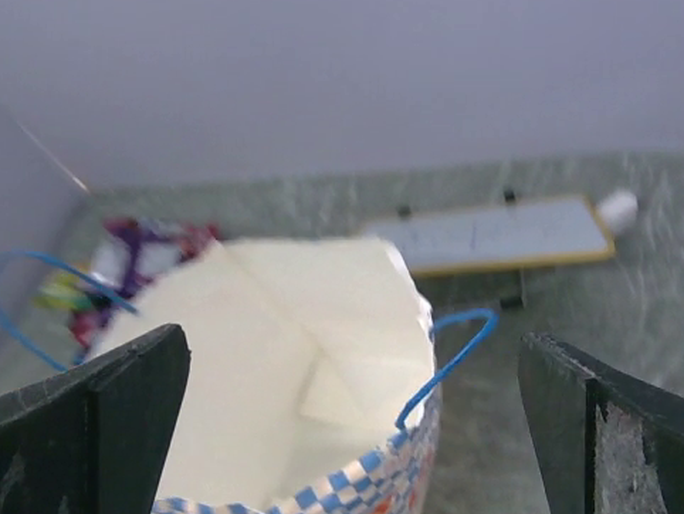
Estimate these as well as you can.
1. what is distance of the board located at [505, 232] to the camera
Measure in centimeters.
63.3
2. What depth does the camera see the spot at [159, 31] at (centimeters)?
77.7
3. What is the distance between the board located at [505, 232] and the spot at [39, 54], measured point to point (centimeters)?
73.4
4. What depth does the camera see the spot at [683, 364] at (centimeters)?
56.9
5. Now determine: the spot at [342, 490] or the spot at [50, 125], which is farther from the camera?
spot at [50, 125]
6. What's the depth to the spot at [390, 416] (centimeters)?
63.9
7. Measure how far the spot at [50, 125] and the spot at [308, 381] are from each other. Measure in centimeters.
66.4
